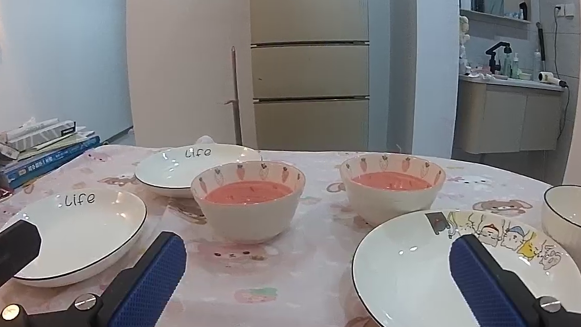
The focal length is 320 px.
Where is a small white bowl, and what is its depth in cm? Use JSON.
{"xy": [244, 223], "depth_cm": 28.2}
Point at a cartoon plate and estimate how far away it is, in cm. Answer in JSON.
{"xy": [400, 267], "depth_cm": 26.7}
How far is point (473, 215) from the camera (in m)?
0.30
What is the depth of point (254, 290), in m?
0.24
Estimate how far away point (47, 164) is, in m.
0.47
